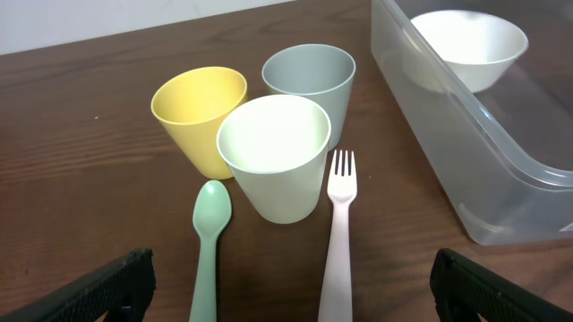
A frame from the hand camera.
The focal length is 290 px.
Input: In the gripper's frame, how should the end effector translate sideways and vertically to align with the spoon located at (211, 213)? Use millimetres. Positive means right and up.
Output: (-65, -77)
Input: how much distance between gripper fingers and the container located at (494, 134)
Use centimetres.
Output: 14.9
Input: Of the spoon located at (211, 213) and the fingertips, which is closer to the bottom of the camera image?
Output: the fingertips
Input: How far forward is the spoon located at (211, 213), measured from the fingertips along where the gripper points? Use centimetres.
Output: 13.3
